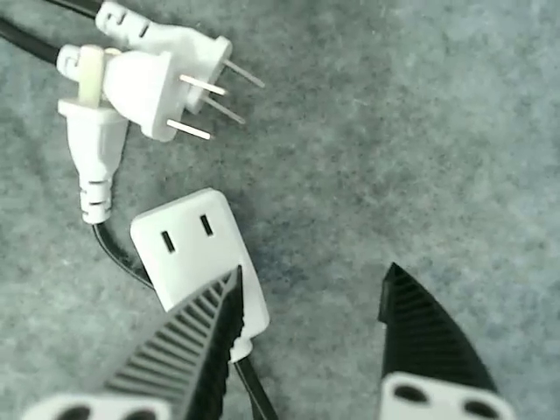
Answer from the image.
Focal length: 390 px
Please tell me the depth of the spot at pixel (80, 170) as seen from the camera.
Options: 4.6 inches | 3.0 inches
4.6 inches
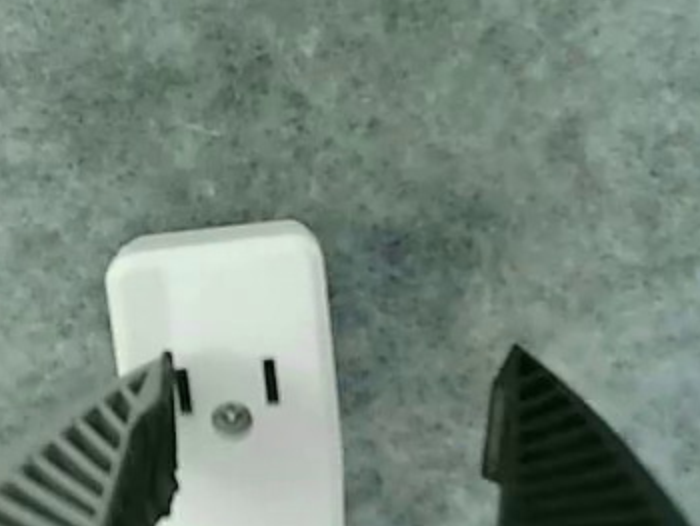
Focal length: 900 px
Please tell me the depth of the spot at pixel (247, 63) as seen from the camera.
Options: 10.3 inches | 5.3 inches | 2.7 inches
5.3 inches
